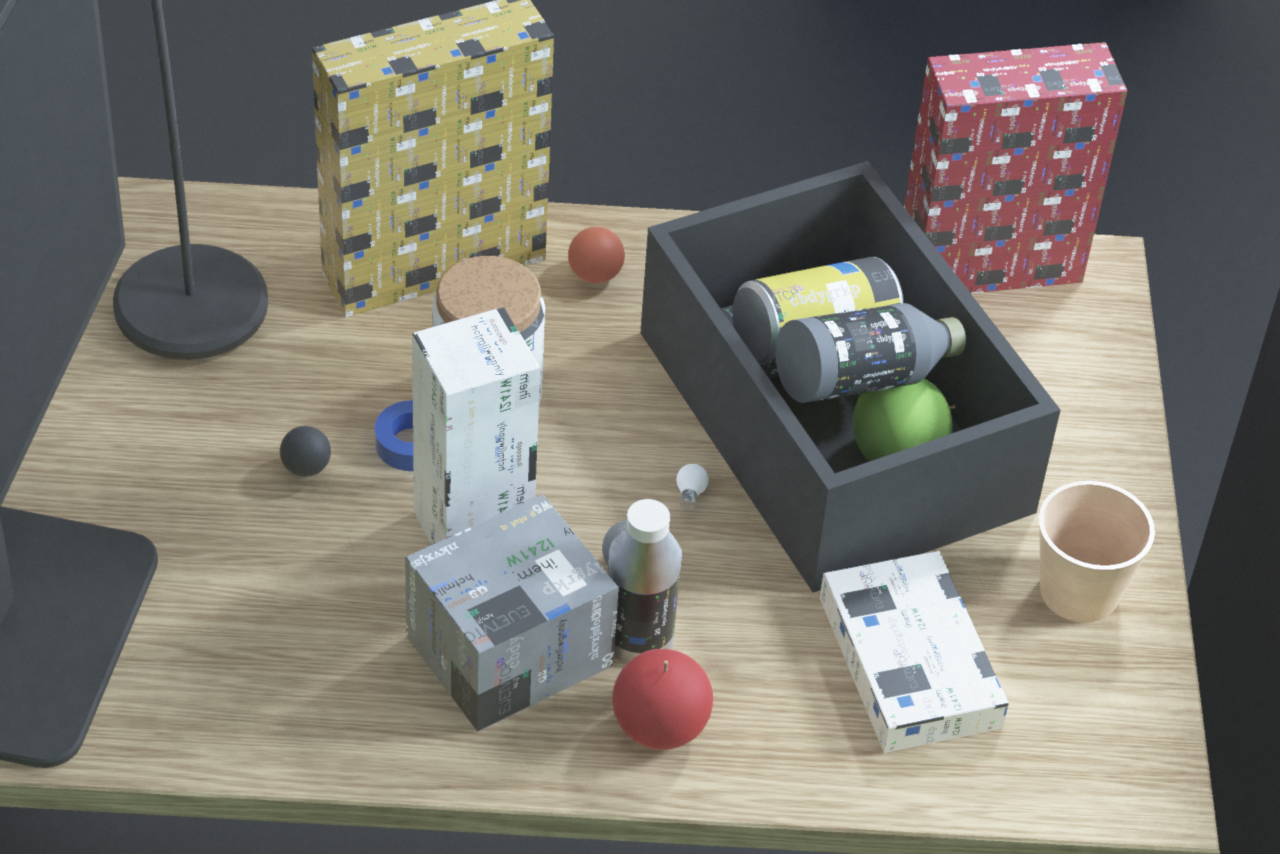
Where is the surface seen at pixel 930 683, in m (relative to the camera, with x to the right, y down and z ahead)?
(0.212, 0.187, 2.089)

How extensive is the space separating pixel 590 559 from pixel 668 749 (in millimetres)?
148

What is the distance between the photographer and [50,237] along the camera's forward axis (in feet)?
6.638

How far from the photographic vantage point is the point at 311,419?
2.275 metres

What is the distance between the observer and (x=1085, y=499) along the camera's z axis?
7.129ft

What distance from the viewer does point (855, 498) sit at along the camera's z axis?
2117mm

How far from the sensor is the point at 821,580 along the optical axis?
217.4 cm

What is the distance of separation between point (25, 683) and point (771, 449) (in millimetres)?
578

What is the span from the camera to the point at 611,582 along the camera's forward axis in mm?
2057

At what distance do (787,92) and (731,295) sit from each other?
1434mm

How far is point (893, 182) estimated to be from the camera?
3642 millimetres

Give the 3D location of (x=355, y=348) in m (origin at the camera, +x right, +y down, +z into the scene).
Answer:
(-0.231, -0.064, 2.330)

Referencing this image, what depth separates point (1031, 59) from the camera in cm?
228.5

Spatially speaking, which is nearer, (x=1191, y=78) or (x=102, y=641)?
(x=102, y=641)

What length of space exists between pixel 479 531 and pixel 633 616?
0.128 metres

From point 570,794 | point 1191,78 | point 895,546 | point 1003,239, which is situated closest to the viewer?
point 570,794

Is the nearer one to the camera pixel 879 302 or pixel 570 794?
pixel 570 794
